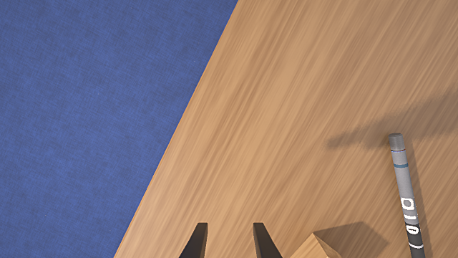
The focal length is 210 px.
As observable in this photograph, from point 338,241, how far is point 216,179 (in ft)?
0.383

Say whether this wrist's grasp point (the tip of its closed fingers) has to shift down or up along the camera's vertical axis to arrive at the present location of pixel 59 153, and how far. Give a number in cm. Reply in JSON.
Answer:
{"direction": "down", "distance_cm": 5.0}

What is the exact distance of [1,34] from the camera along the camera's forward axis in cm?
81.0

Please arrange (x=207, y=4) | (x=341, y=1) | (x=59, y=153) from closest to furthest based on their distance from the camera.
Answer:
(x=341, y=1)
(x=207, y=4)
(x=59, y=153)

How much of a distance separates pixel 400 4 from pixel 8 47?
1222mm

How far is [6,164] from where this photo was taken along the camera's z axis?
2.845 ft

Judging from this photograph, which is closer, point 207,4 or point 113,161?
point 207,4

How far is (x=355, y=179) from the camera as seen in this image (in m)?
0.169

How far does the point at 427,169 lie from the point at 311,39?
0.141m

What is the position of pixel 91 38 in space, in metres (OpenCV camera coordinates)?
(-0.539, -0.354, 0.807)

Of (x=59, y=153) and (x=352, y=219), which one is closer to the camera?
(x=352, y=219)

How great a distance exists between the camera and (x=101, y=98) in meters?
0.831

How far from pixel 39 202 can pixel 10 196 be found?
0.418ft

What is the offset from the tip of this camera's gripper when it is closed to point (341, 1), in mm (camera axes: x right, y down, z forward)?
(84, -145, 49)

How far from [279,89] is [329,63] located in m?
0.043

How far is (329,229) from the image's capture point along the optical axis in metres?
0.174

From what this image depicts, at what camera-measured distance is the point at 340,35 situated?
15.7 cm

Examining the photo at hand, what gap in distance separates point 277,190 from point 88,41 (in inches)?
37.57

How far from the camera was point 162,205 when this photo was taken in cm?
17.3

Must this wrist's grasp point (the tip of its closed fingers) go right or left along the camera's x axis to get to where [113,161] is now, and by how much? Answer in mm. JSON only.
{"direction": "left", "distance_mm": 483}

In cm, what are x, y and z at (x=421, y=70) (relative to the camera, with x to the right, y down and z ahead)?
(14.9, -4.5, 15.9)

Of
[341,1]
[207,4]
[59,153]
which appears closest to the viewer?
[341,1]

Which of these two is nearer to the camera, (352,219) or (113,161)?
(352,219)

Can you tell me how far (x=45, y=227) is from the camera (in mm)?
895

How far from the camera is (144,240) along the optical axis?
0.581 feet

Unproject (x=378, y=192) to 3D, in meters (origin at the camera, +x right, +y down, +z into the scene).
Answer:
(0.123, 0.052, 0.170)

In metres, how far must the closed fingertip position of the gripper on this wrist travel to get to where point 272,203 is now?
0.076
